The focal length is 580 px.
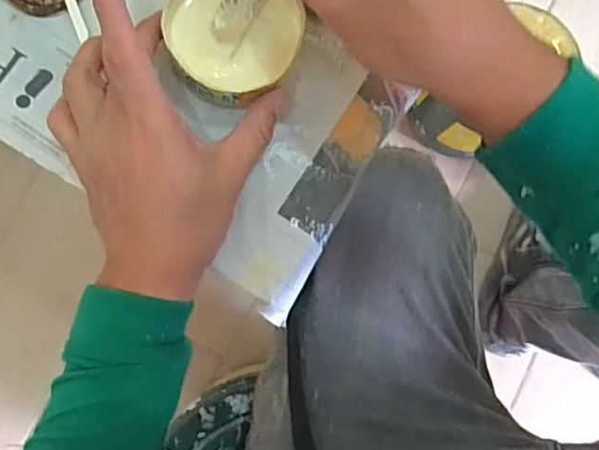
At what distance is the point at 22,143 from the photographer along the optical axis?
36.3cm

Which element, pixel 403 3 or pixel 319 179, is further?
pixel 319 179

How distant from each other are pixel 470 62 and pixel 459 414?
315 millimetres

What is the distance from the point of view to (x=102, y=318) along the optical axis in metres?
0.32

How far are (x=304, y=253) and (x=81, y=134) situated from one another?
15.3cm

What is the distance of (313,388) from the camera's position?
0.48m

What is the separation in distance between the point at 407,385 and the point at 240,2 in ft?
1.03

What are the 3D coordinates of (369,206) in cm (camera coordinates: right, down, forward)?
(5.8, -1.8, 51.6)

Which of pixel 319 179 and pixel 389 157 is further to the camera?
pixel 389 157

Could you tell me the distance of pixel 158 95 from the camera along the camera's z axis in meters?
0.30

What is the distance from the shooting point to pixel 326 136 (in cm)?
37.4

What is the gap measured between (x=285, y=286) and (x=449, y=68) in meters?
0.17

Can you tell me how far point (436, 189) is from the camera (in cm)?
53.9

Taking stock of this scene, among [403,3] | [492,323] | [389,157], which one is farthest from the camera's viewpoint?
[492,323]

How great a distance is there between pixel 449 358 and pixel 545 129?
0.28 m

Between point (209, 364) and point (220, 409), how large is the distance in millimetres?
305

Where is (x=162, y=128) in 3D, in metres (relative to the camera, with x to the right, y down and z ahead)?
(-0.074, -0.052, 0.303)

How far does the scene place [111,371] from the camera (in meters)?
0.31

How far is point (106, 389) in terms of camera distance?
0.31 meters

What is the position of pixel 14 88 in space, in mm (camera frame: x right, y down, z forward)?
(-189, -90, 360)

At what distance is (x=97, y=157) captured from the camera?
314 mm

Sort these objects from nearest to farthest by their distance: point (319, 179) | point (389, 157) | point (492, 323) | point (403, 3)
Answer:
point (403, 3) → point (319, 179) → point (389, 157) → point (492, 323)
